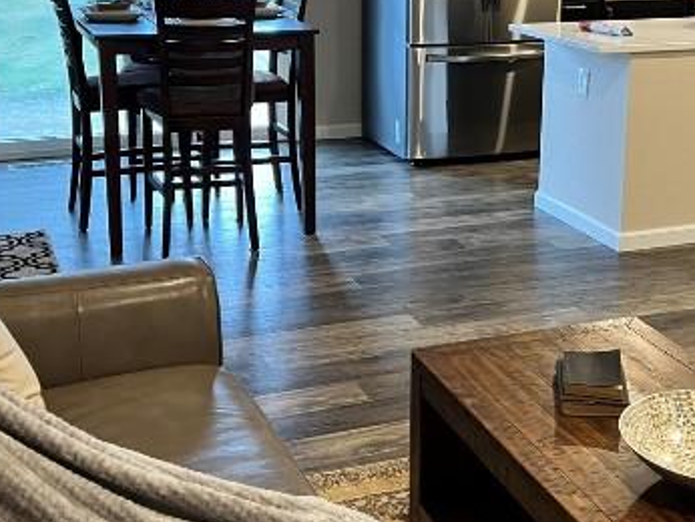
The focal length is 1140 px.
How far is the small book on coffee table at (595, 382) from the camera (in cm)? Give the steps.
Opposite edges: (552, 382), (627, 382)
Real size ≈ 13.9 cm
Size in pixels = 627 - 552 = 75 px
Distance = focal length * real size / size in pixels = 1140 * 13.9 / 75 = 211.3 cm
